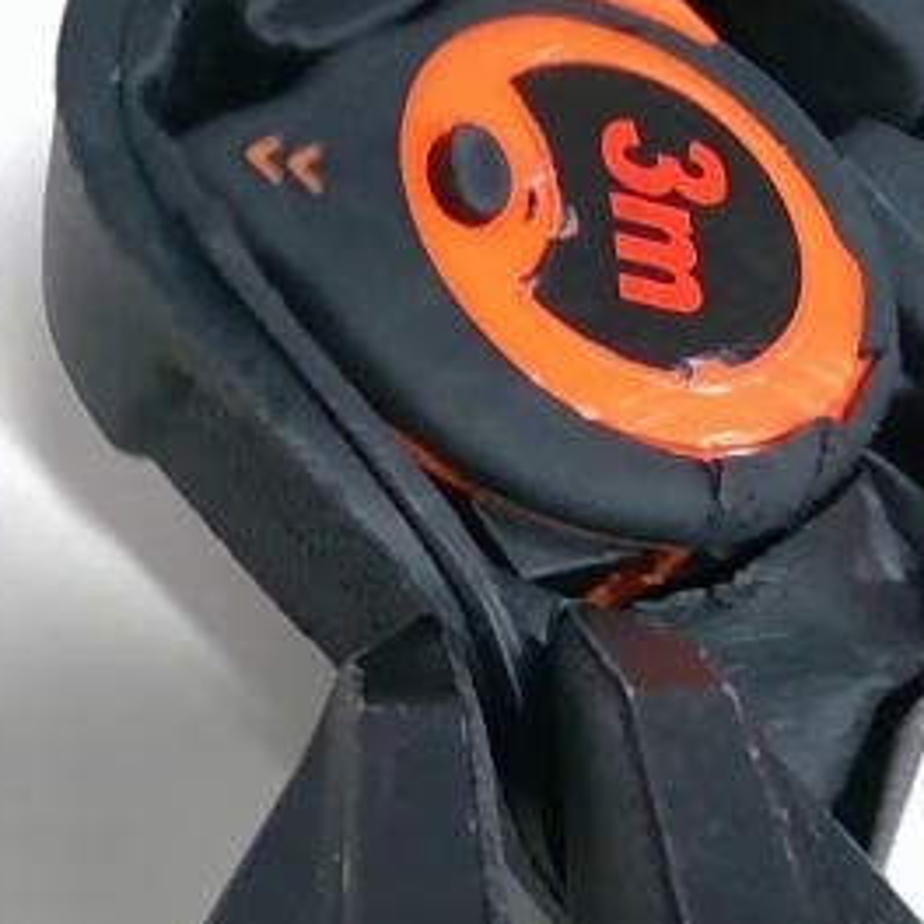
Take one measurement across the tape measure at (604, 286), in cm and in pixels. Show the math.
Actual size ≈ 5.3 cm
Endpoints: (419, 23), (774, 526)
Apparent size = √((774 - 419)² + (526 - 23)²) = 616 px
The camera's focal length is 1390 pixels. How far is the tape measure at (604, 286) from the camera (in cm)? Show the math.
Depth = focal length × actual size / apparent size = 1390 × 5.3 / 616 = 12.0 cm
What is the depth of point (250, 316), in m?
0.101
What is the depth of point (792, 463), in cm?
11.6
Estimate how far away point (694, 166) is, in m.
0.122
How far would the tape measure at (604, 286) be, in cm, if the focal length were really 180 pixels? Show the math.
Depth = focal length × actual size / apparent size = 180 × 5.3 / 616 = 1.5 cm
